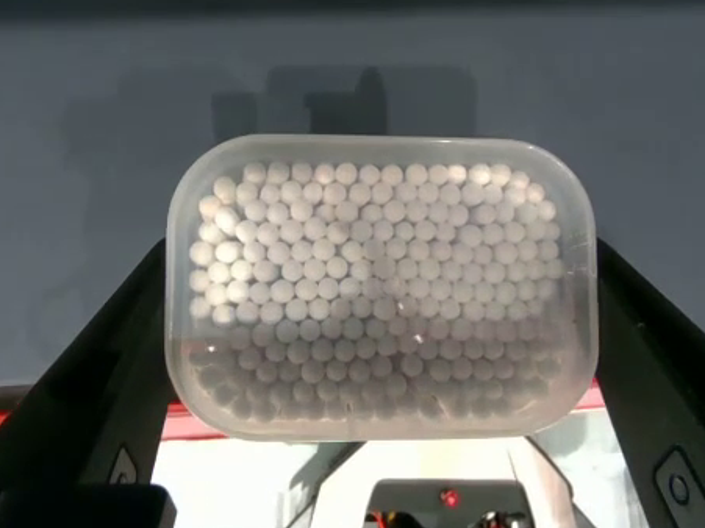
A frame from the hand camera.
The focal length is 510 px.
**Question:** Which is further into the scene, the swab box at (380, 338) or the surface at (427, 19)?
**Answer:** the surface at (427, 19)

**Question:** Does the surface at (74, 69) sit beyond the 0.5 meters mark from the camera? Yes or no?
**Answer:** no

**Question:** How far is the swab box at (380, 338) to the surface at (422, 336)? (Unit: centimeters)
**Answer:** 0.9 centimeters

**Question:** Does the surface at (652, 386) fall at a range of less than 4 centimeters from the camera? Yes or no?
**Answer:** no

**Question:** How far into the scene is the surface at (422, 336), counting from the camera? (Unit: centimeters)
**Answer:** 10.6 centimeters

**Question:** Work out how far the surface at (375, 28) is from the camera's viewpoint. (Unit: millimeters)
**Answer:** 198 millimeters

